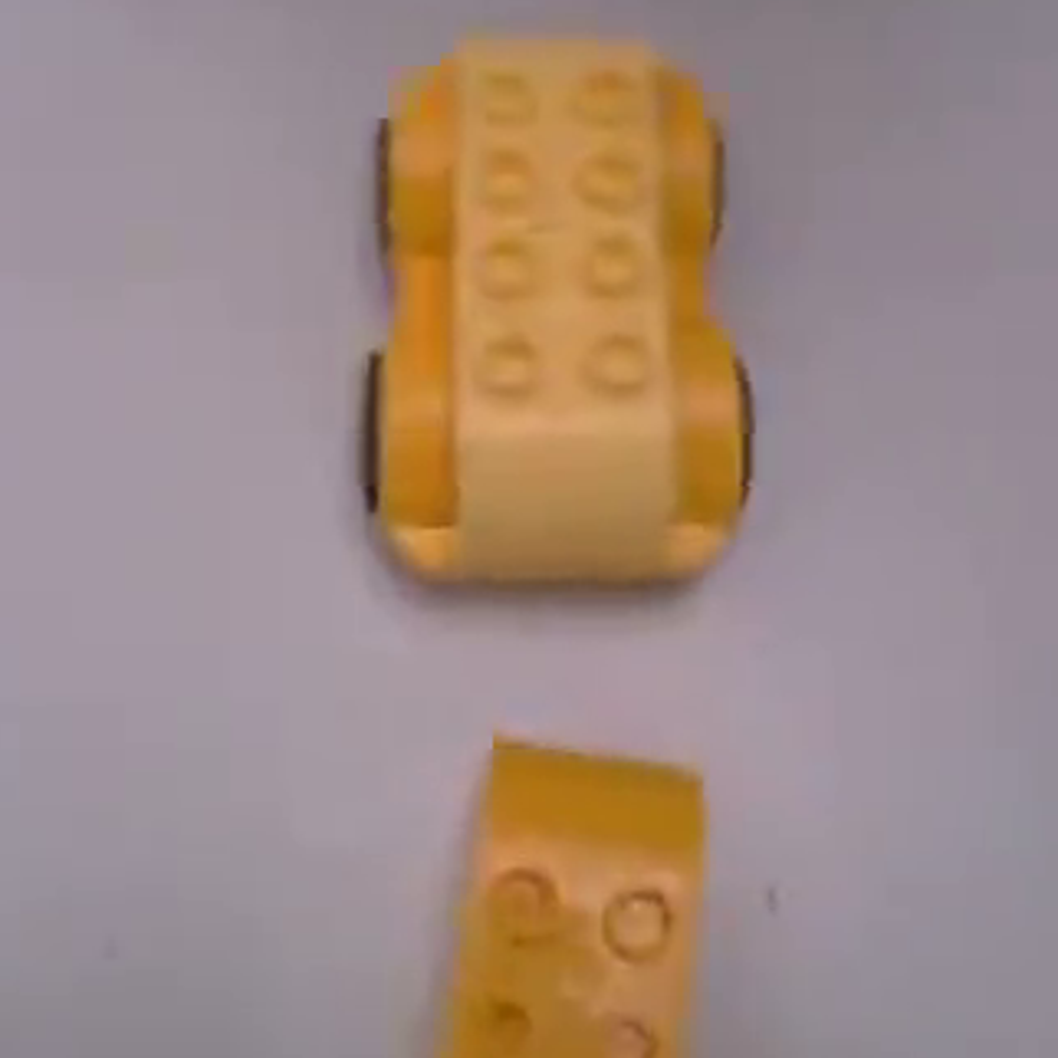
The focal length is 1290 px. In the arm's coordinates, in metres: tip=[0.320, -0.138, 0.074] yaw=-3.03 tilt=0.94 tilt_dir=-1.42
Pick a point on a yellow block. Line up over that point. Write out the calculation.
Yellow block: pixel (576, 954)
Going straight down, the gripper lands at: (557, 901)
Gap right in the image ≈ 0.002 m
Gap up in the image ≈ -0.006 m
Image right, in the arm's axes = (cos(yaw), sin(yaw)) = (cos(-3.03), sin(-3.03)) = (-0.994, -0.111)
Image up, in the arm's axes = (-sin(yaw), cos(yaw)) = (0.111, -0.994)
Move = gap right * image right + gap up * image up = 0.002 * (-0.994, -0.111) + (-0.006) * (0.111, -0.994) = (-0.003, 0.006) m
New position = tip + move = (0.320, -0.138) + (-0.003, 0.006) = (0.317, -0.132) m
Distance to move = sqrt((-0.003)^2 + 0.006^2) = 0.007 m
Lined up before moving (within 0.02 m)? 0.007 < 0.02, so yes
